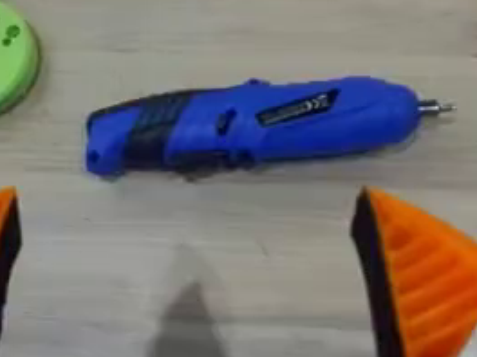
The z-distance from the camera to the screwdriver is 15 in.
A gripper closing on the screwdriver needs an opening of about 2 in.
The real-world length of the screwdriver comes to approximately 9 in.
